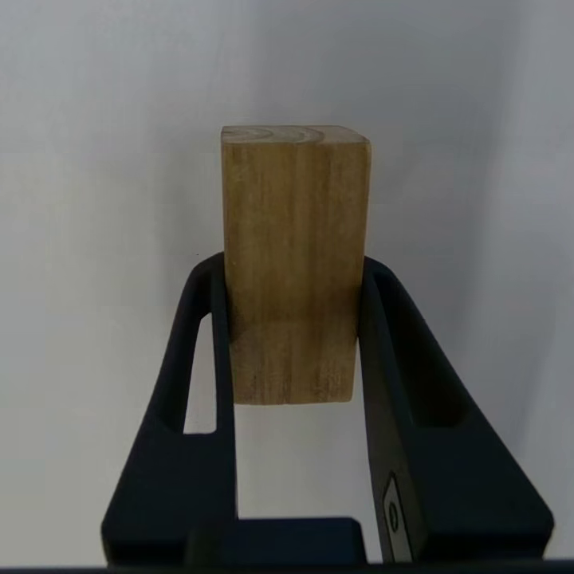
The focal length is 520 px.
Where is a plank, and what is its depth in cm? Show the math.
Pixel: (293, 166)
Endpoints: (225, 265), (362, 265)
Apparent size = 362 - 225 = 137 px
Physical size ≈ 2.7 cm
Distance = focal length * physical size / apparent size = 520 * 2.7 / 137 = 10.2 cm
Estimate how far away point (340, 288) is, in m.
0.105
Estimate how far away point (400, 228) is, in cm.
13.4
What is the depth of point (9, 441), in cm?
16.5
